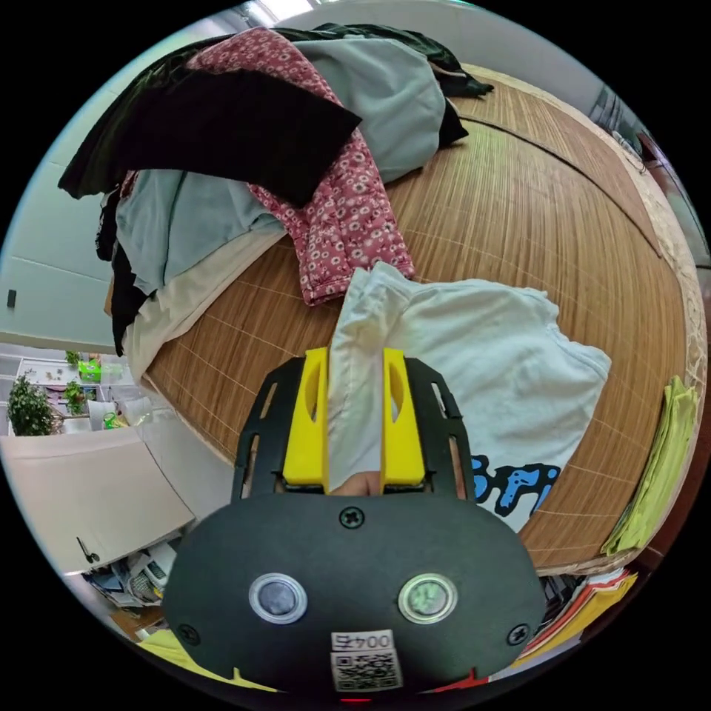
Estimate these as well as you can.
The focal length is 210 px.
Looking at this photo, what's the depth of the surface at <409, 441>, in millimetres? 72 mm
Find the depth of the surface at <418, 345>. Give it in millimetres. 205 mm
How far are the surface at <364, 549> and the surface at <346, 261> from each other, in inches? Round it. 9 in
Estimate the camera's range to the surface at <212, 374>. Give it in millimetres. 271 mm
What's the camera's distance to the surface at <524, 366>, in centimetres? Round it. 17 cm
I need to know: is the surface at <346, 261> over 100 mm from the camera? yes
